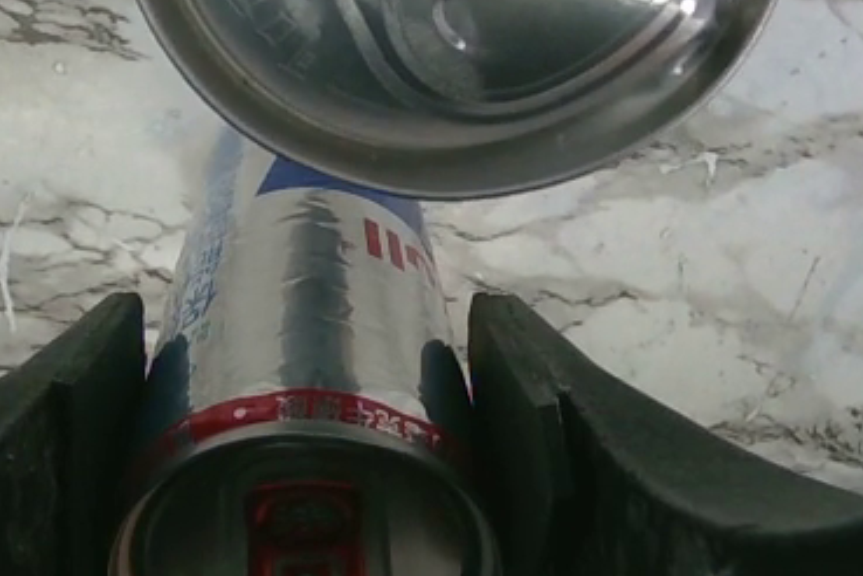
The gripper tips — how far from the silver can at (307, 570), in cm? Return JSON. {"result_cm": 4.8}
